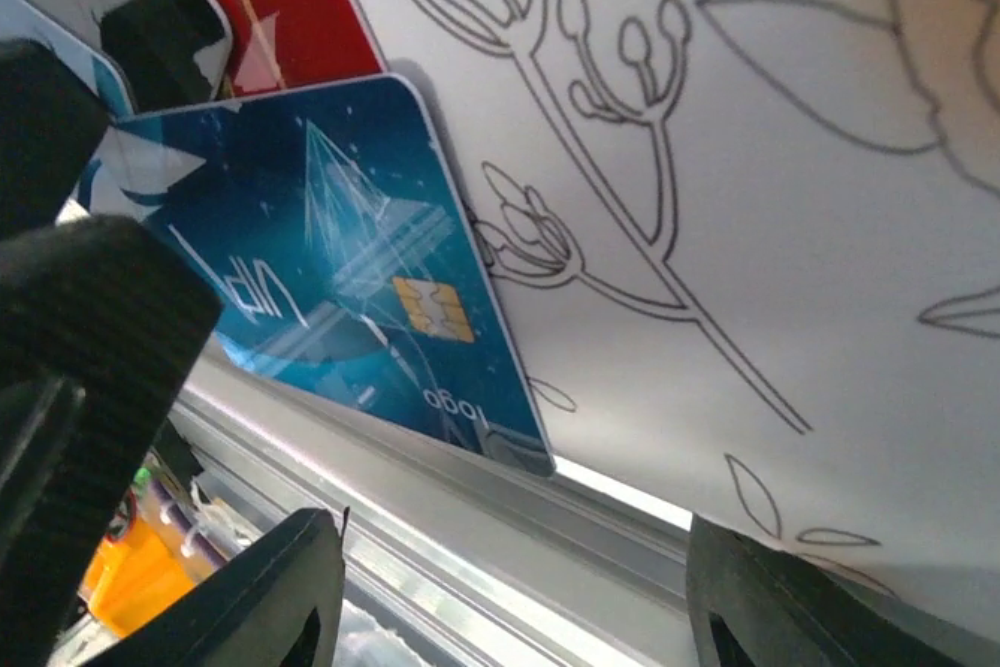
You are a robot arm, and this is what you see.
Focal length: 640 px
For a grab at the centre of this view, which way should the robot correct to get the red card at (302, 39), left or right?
left

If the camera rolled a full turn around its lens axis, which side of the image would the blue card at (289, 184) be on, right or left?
left

